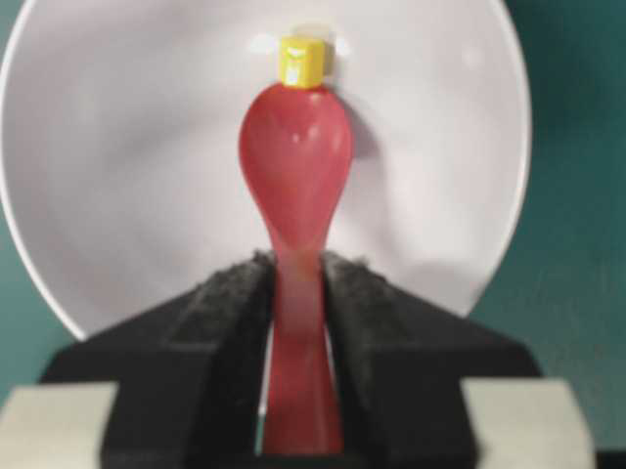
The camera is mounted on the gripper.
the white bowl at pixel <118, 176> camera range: 21.9 centimetres
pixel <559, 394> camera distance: 8.2 centimetres
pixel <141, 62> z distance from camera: 21.6 centimetres
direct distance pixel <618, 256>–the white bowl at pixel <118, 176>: 18.1 centimetres
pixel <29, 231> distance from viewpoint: 19.2 centimetres
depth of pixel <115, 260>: 21.1 centimetres
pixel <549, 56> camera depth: 22.9 centimetres
